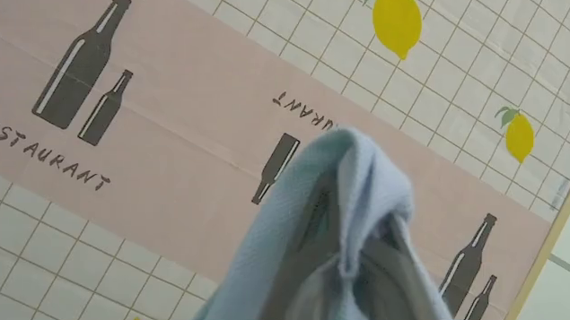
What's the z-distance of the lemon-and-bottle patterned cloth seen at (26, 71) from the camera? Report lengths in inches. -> Roughly 23.1 inches from the viewpoint.
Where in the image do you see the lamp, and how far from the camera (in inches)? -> There isn't a lamp in this view.
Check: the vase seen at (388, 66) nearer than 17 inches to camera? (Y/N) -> No vase in view, so I can't say.
